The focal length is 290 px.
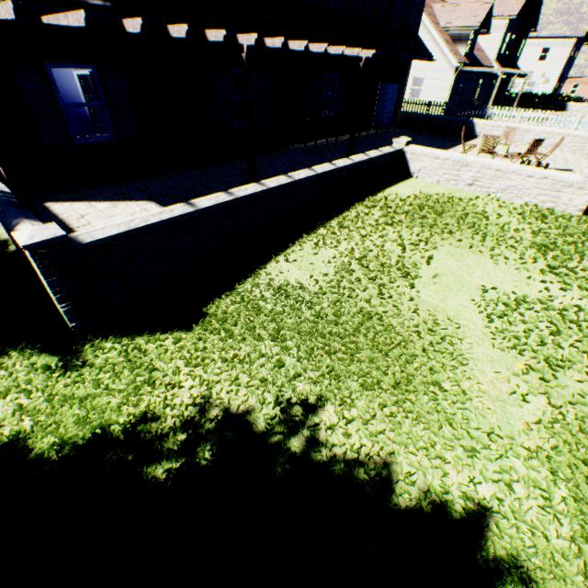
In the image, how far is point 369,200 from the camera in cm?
787

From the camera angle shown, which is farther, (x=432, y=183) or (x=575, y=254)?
(x=432, y=183)

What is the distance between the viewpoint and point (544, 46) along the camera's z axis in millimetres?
36938

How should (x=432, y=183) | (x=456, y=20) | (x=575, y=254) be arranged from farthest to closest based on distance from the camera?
(x=456, y=20), (x=432, y=183), (x=575, y=254)

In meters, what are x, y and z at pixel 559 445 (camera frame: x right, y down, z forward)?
(2.79, 1.59, 3.09)

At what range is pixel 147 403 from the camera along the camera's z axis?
11.9ft

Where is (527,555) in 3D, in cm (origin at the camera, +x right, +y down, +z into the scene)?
(201, 225, 253)

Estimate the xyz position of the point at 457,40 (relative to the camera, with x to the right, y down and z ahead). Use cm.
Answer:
(1236, -1908, 2216)

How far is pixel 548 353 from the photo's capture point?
160 inches

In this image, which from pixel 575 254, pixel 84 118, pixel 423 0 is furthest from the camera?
pixel 423 0

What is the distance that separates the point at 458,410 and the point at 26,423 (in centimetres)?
523

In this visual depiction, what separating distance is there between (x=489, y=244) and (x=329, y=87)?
11422 mm

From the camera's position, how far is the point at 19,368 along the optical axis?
13.5 ft

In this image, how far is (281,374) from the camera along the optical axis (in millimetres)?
3920

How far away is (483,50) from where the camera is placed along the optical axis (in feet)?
90.1

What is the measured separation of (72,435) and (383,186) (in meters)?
9.04

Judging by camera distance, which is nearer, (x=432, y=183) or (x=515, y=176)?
(x=515, y=176)

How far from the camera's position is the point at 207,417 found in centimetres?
355

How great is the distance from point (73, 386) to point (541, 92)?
52.6m

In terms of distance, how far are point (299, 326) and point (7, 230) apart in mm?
5355

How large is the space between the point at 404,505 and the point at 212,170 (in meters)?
9.57

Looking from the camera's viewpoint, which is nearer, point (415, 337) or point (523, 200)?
point (415, 337)

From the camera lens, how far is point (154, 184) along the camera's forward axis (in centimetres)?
809
